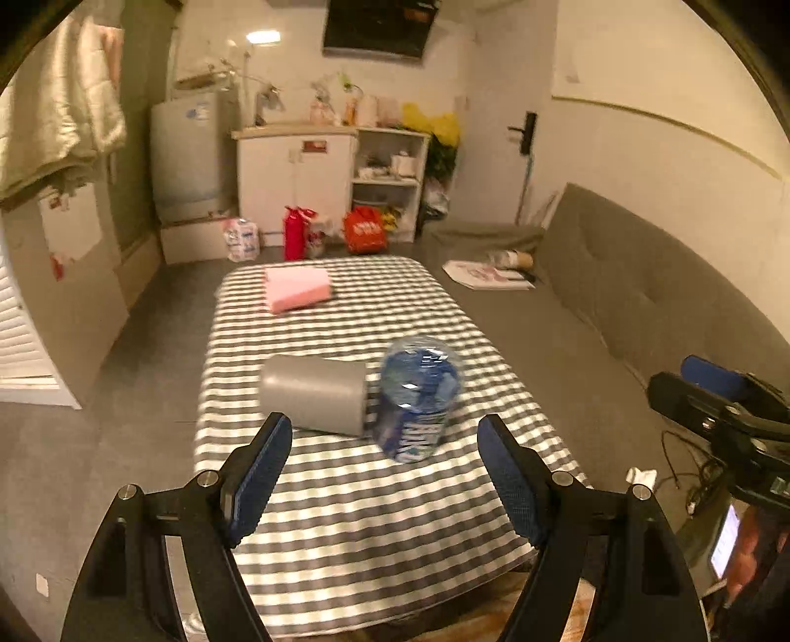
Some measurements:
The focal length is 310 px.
Checking: how far is the grey-and-white checked cloth-covered tabletop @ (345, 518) from my camera right now (cm)? Reply in plain English.
Maybe 22.6 cm.

4.5 cm: is the grey cup wider than that? Answer yes or no.
Yes.

How wide is the bottle where the fingers would close on it (cm)? Reply in plain English.
Something like 6.1 cm.

